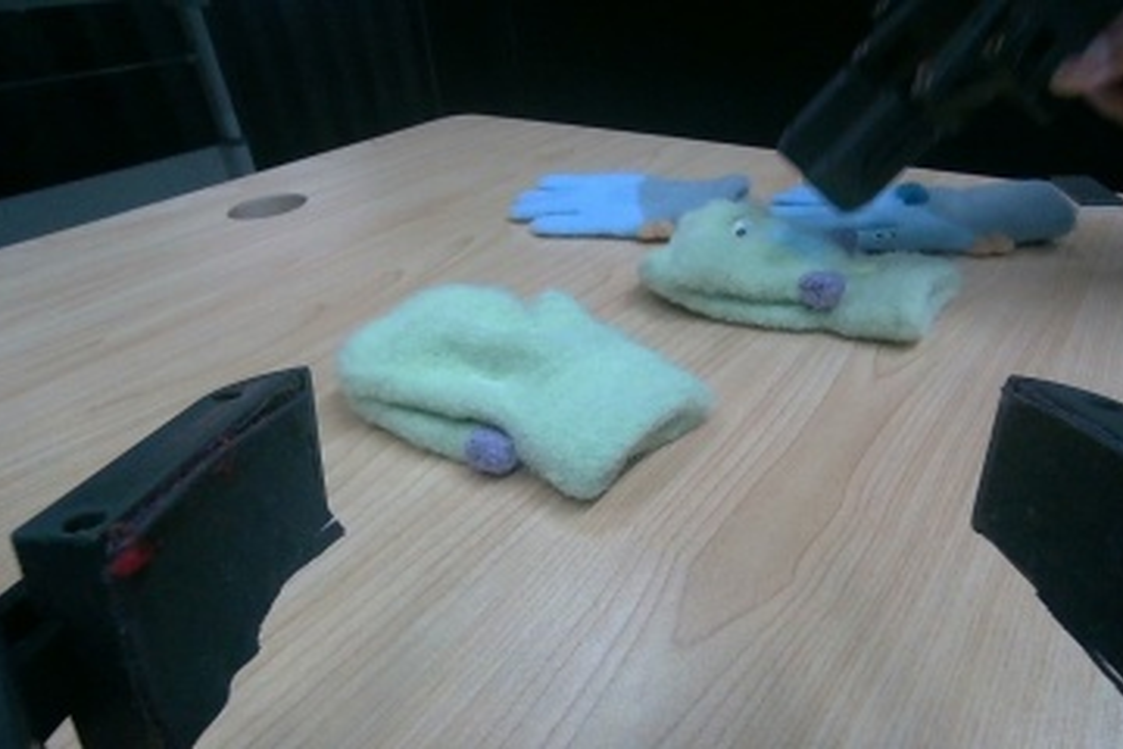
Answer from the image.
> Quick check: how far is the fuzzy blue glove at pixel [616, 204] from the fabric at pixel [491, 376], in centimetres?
18.1 centimeters.
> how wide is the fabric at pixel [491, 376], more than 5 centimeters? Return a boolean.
True
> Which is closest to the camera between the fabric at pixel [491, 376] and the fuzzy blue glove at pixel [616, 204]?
The fabric.
